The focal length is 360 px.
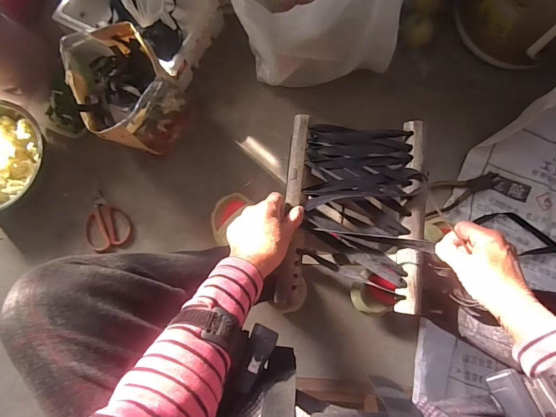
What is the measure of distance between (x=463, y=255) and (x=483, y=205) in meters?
0.416

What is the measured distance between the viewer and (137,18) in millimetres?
719

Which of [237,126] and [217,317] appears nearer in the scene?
[217,317]

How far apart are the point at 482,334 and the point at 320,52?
1.805 feet

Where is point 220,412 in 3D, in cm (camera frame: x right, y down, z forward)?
(-5.6, 19.8, 35.4)

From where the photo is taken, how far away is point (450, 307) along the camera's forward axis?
52.8cm

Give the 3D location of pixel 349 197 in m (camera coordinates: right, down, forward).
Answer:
(0.101, -0.016, 0.516)

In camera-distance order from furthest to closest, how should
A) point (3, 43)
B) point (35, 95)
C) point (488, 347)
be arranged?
point (35, 95) → point (3, 43) → point (488, 347)

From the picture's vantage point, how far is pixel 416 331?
0.712 metres

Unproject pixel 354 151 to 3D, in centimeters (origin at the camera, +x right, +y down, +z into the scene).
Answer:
(11.0, -8.2, 52.7)

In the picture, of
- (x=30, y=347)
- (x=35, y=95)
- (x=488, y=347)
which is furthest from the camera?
(x=35, y=95)

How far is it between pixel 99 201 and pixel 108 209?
0.94 inches

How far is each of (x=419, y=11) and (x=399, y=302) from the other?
0.658 m

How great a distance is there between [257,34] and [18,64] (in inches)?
19.28

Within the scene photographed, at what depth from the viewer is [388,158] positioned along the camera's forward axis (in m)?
0.524

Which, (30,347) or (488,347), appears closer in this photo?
(30,347)

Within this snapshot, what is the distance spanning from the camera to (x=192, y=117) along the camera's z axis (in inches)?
32.19

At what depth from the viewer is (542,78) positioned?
2.515ft

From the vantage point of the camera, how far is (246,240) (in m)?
0.462

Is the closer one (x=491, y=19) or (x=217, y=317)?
(x=217, y=317)

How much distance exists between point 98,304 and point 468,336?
47.1 centimetres

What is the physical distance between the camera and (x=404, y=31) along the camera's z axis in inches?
32.05

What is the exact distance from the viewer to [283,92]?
0.818 metres
